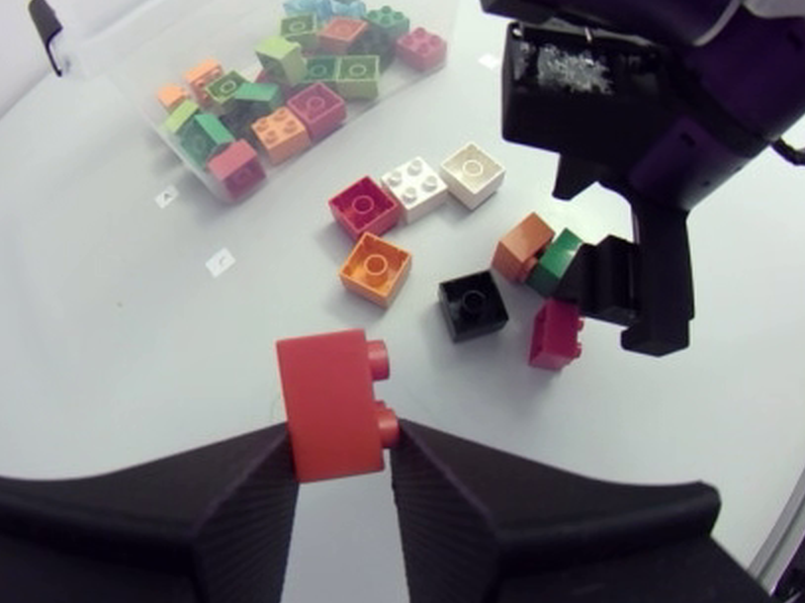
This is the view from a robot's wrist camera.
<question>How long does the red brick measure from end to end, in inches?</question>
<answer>I'd guess 1.2 in.</answer>
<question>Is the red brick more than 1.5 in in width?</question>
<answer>no</answer>
